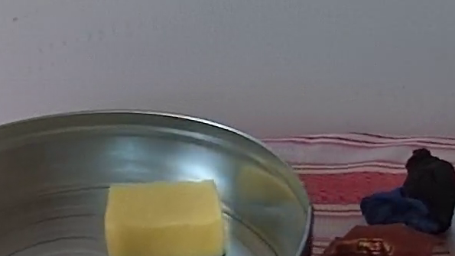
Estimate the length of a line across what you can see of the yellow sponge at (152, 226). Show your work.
Real size ≈ 6.6 cm
Edges: (104, 229), (222, 223)
Apparent size = √((222 − 104)² + (229 − 223)²) = 118 px
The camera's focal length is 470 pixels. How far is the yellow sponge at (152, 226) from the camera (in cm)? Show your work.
Depth = focal length × real size / apparent size = 470 × 6.6 / 118 = 26.3 cm
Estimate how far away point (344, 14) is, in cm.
38.8
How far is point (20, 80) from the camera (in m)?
0.403
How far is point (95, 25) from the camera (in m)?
0.385
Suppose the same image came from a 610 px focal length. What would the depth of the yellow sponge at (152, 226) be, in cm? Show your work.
Depth = focal length × real size / apparent size = 610 × 6.6 / 118 = 34.1 cm
